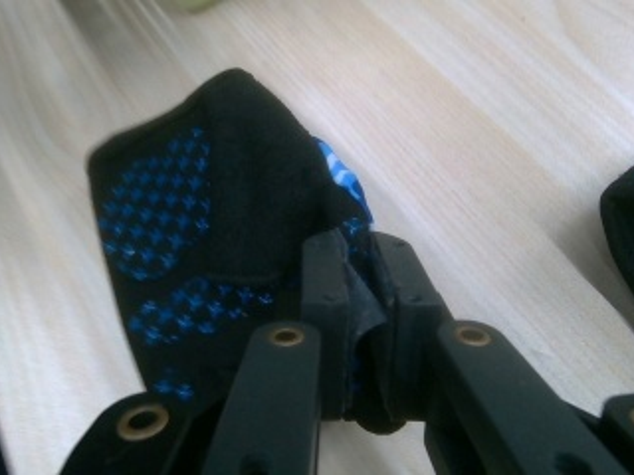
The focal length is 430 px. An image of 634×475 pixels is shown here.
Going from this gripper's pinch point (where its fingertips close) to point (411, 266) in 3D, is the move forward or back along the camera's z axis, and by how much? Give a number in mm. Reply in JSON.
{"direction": "back", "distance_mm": 26}

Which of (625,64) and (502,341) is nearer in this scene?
(502,341)

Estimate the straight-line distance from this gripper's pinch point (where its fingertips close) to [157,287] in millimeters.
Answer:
50

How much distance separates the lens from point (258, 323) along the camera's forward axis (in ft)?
0.32

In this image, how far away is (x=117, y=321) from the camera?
5.32 inches

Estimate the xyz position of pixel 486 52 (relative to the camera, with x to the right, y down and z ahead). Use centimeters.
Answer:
(6.8, -7.4, 17.2)

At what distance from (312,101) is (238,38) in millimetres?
49

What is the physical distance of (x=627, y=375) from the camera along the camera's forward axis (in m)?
0.12

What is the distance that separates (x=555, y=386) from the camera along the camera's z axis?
0.396 feet

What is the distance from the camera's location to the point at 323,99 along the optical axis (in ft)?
0.55

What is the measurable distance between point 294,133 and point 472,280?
0.233 feet

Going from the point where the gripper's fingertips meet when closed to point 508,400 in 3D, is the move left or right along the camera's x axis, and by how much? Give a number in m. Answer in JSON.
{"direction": "right", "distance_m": 0.017}

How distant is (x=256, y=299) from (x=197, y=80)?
115mm

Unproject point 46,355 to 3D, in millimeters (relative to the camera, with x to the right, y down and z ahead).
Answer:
(-84, 37, 132)

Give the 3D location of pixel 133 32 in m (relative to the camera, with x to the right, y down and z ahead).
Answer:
(-0.082, -0.092, 0.191)

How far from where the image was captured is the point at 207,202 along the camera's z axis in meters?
0.12

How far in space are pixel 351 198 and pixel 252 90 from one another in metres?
0.06

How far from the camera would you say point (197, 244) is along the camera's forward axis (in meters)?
0.12

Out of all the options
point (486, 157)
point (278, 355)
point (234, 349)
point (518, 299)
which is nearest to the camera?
point (278, 355)

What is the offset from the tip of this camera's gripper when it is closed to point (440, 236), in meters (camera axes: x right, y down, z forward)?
(0.033, -0.007, 0.029)

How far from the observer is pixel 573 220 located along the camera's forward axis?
141mm

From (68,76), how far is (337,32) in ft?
0.38

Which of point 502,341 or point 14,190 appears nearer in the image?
point 502,341

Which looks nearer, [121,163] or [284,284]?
[284,284]

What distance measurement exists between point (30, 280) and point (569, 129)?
0.641ft

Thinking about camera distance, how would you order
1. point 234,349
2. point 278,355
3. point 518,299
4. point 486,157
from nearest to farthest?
1. point 278,355
2. point 234,349
3. point 518,299
4. point 486,157

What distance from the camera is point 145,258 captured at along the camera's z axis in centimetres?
12.0
